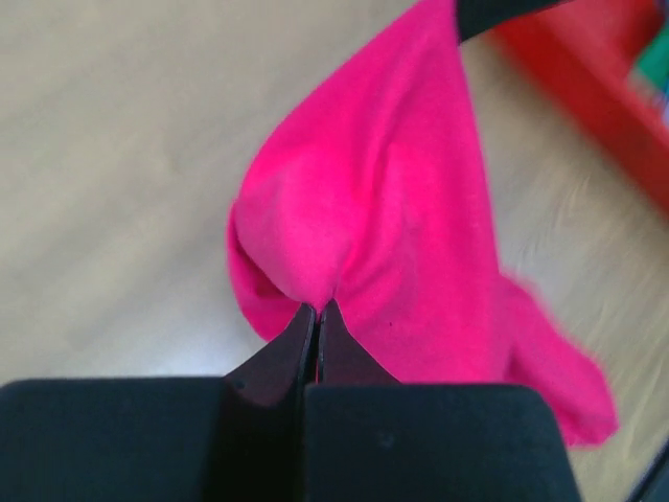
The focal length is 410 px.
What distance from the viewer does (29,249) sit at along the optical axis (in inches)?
12.46

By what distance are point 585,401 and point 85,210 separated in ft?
1.392

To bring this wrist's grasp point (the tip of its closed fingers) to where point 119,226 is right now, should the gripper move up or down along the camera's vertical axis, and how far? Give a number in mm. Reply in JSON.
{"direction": "up", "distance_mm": 43}

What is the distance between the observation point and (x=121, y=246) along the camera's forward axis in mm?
326

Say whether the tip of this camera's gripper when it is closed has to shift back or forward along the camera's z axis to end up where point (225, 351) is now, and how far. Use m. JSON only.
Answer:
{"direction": "forward", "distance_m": 0.170}

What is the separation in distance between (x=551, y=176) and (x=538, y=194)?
0.025 m

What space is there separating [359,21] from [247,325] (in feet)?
1.022

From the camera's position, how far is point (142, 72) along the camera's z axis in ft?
1.182

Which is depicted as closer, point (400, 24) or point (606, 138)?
point (400, 24)

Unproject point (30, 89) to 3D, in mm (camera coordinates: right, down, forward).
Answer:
(-260, -141, 344)

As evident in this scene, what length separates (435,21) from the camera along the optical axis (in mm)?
183

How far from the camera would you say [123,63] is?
360mm

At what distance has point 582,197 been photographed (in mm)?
392

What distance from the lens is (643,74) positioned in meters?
0.394

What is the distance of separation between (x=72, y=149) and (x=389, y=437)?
0.394 meters

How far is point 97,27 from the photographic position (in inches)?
14.32

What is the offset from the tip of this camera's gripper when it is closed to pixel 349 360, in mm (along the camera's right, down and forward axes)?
(9, 4, -60)

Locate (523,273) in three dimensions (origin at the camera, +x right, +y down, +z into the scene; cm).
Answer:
(16.7, 1.6, 36.7)

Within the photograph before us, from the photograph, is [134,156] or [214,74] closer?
[134,156]

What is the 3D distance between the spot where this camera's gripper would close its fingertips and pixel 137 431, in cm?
11.8

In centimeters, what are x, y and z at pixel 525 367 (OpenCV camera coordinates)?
(14.1, 8.4, 30.6)

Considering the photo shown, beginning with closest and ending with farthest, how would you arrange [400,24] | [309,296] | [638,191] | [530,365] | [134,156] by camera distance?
1. [309,296]
2. [400,24]
3. [530,365]
4. [134,156]
5. [638,191]

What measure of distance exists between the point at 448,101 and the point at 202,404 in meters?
0.197

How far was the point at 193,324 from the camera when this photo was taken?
32.0 centimetres

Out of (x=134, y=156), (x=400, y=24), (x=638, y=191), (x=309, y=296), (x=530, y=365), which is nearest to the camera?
(x=309, y=296)

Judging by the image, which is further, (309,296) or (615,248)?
(615,248)

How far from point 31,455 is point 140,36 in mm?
429
